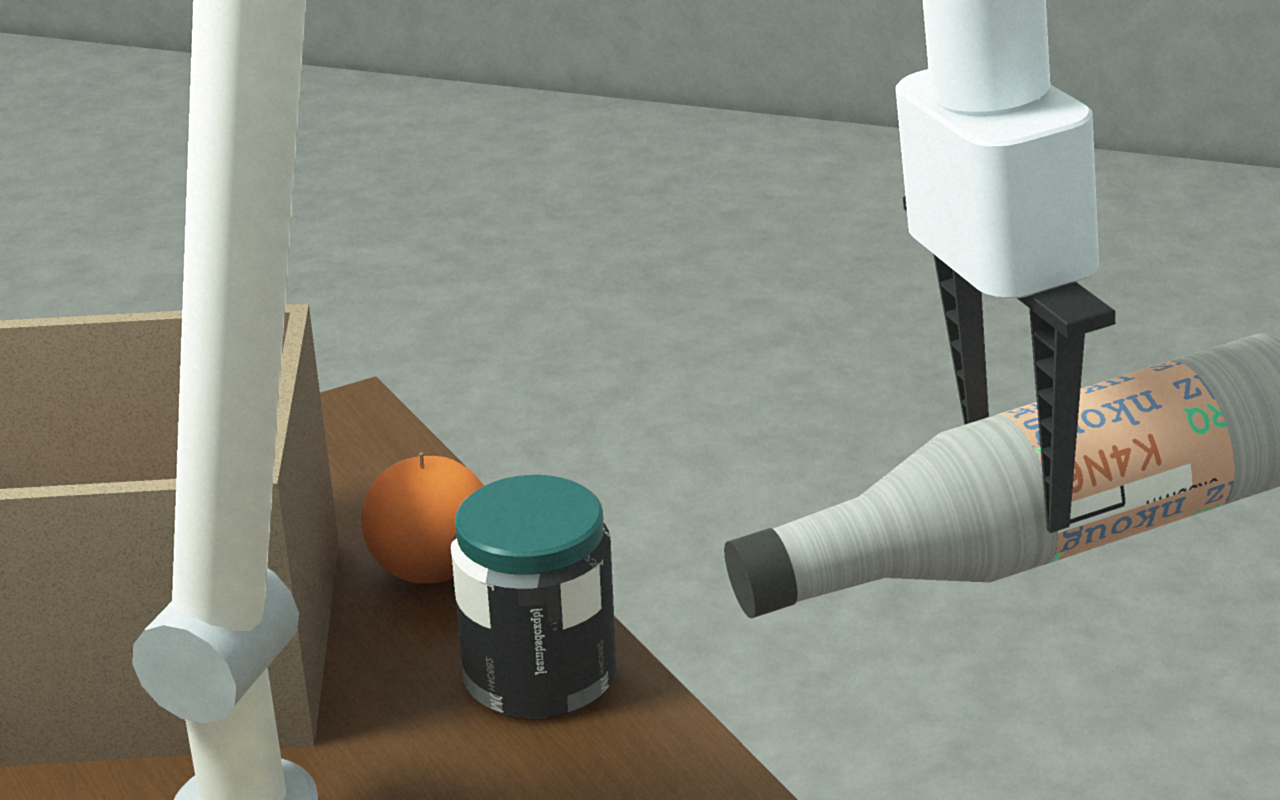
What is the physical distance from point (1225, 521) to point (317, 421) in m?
1.964

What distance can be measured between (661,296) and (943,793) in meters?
1.349

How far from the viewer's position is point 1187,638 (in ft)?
8.702

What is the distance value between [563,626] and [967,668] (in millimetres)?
1598

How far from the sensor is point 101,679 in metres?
1.085

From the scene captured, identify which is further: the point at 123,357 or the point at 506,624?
the point at 123,357

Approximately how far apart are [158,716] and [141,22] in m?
3.848

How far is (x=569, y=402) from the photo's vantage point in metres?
3.237

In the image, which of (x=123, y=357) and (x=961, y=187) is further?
(x=123, y=357)

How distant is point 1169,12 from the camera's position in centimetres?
386.8

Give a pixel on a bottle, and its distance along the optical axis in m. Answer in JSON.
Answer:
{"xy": [995, 488], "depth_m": 0.751}

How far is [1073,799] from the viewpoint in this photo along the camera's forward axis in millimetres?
2390

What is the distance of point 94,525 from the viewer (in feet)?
3.404

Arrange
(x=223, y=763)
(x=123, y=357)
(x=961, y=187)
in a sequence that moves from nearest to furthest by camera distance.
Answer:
(x=961, y=187), (x=223, y=763), (x=123, y=357)

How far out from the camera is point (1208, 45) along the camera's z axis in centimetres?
387.3

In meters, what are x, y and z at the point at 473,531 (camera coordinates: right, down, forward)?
(-0.089, 0.070, 1.093)

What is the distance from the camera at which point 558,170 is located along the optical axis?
403.7 centimetres

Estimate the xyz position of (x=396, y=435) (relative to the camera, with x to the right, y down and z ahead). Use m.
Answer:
(-0.167, 0.024, 1.404)
